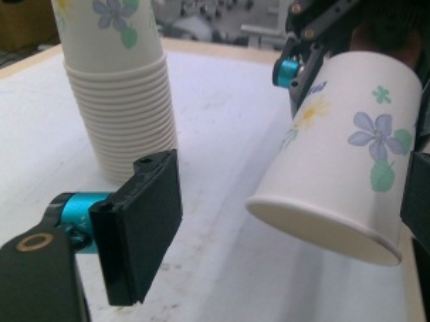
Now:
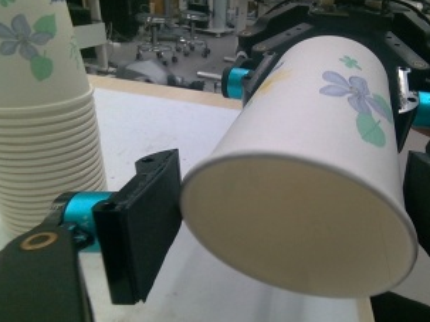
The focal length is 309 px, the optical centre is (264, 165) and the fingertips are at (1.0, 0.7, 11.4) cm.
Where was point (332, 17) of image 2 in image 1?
out of view
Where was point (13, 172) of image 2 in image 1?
[107, 127]
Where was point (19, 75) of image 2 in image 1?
[112, 45]
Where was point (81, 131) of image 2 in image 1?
[158, 92]
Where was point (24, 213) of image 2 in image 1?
[117, 161]
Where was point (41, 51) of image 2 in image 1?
[128, 23]
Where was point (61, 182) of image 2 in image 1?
[143, 136]
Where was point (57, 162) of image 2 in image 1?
[140, 119]
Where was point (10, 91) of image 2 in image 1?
[106, 59]
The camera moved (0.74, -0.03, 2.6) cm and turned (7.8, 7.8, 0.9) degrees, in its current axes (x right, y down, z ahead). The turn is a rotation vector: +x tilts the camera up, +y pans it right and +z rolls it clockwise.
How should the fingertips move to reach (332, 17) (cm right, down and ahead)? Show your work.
Match in image 1: out of view, so can't triangulate
Depth by eye ≈ 17.5 cm
Right of the camera = (x - centre x) · depth / focal length = (332 - 264) · 17.5 / 309 = 3.9 cm
Down from the camera = (y - centre y) · depth / focal length = (17 - 165) · 17.5 / 309 = -8.4 cm
Offset = (right, down, depth) - fingertips = (3.9, -8.4, 17.5) - (1.0, 0.7, 11.4) = (2.9, -9.1, 6.1) cm
If I closed now, would that point be between the fingertips? no
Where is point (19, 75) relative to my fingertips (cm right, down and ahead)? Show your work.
Match in image 1: (112, 45)
Lens distortion: small
Without the rotation = (112, 45) rotated by (-7.8, -7.8, -0.9) degrees = (62, 87)
Disparity in x = 62 - 19 = 43 px
Pixels from centre = 62 - 264 = -202 px
Depth = (focal length · move right - pixels from centre · move ahead) / disparity = (309 · 0.74 - (-202) · 2.6) / 43 = (228.66 - (-525.2)) / 43 = 753.86 / 43 = 17.5 cm
Right of the camera ≈ -14.0 cm
Down from the camera ≈ -5.2 cm
Offset = (right, down, depth) - fingertips = (-14.0, -5.2, 17.5) - (1.0, 0.7, 11.4) = (-15.0, -5.9, 6.1) cm
If I closed now, would that point be between the fingertips? no
